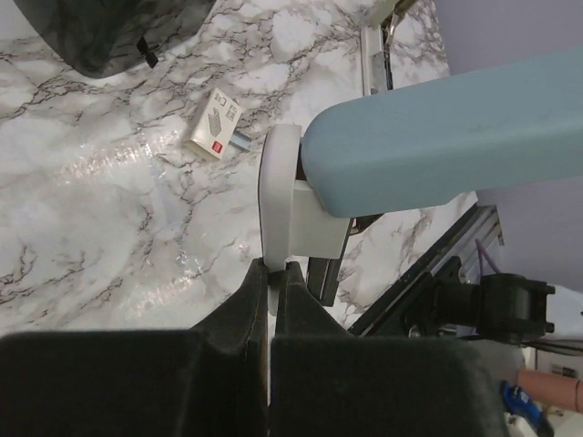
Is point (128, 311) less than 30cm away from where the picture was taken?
yes
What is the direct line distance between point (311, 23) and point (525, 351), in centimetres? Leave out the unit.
81.0
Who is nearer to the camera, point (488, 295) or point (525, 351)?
point (488, 295)
